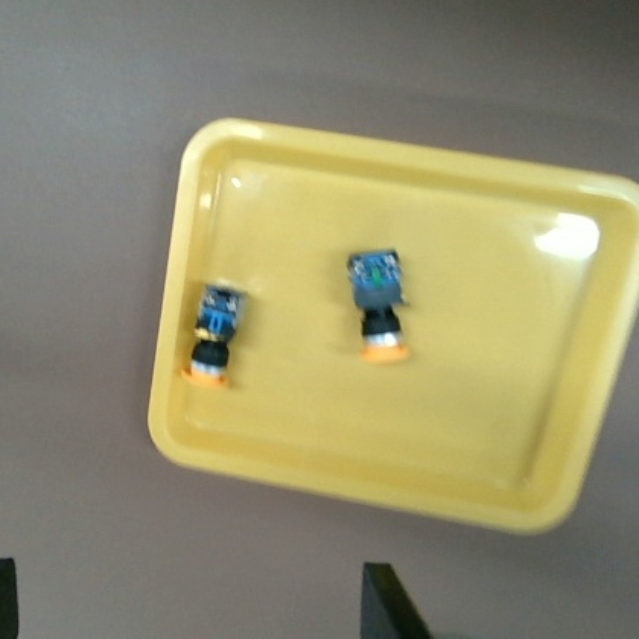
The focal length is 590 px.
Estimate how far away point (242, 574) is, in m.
0.52
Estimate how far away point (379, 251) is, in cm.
45.0
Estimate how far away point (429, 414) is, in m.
0.47
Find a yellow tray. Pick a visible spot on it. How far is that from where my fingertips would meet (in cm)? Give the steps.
Where the fingertips would meet: pixel (194, 575), depth ≈ 16.4 cm
Yellow tray: pixel (473, 428), depth ≈ 46.9 cm
Ahead = object depth − fingertip depth = 46.9 − 16.4 = 30.5 cm
Right of the fingertips ≈ 20.3 cm
Down from the fingertips ≈ -0.6 cm
Distance = √(ahead² + right² + down²) = √(30.5² + 20.3² + (-0.6)²) = 36.6 cm
